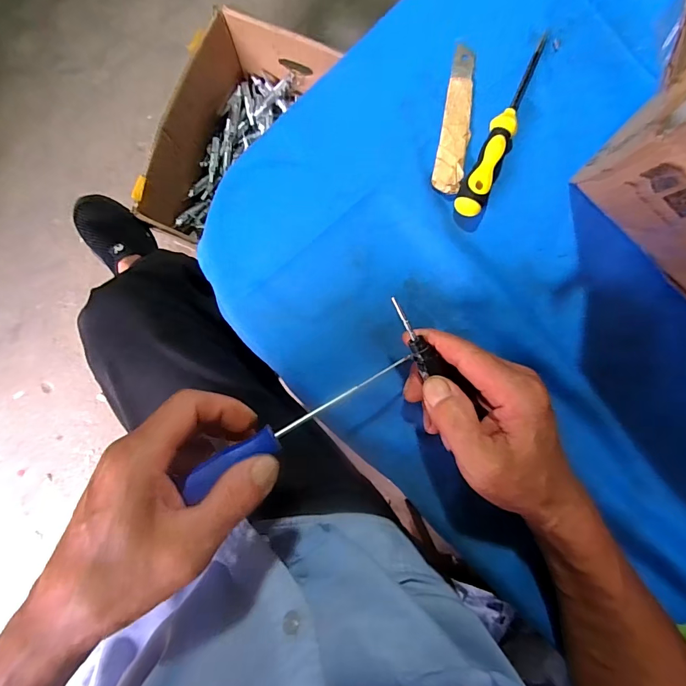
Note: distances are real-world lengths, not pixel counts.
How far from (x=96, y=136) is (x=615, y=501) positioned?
4.026ft

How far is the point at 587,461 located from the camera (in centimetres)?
31.3

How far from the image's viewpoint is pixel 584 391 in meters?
0.32

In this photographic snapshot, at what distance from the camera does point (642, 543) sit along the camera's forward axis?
1.027 ft

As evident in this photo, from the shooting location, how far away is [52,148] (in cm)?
94.2

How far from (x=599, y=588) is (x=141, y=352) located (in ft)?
1.20

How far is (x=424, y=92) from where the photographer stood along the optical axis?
1.054ft

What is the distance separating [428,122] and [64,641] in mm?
393

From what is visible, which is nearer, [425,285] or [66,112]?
[425,285]

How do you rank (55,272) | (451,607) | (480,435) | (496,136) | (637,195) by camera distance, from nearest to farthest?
1. (480,435)
2. (637,195)
3. (496,136)
4. (451,607)
5. (55,272)

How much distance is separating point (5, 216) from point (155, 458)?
106.6 centimetres

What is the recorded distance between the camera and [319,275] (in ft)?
1.04

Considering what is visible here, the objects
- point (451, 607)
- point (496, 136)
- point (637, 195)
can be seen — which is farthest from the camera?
point (451, 607)

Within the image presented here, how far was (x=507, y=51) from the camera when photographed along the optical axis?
32.1 cm

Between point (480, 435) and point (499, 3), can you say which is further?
point (499, 3)

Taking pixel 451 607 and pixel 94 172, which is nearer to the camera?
pixel 451 607

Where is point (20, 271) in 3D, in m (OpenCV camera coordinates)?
(-0.743, -0.163, 0.916)

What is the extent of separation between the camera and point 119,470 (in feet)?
0.65

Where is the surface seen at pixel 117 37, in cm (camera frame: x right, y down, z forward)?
(-54.7, -73.8, 97.3)

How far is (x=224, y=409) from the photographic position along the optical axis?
24.2cm

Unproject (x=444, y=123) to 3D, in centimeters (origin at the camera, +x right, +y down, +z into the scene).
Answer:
(7.9, -17.2, 31.9)

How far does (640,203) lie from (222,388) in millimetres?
348

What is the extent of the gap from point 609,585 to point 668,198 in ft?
0.81
